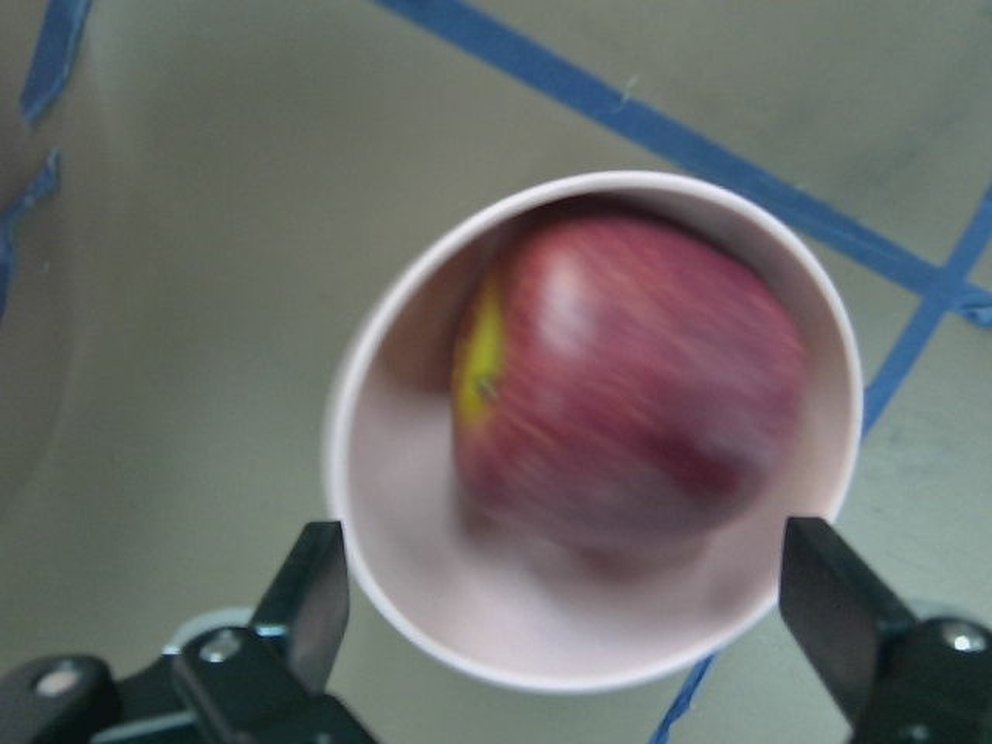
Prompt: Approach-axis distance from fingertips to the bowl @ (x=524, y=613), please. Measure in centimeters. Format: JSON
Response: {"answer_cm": 1.9}

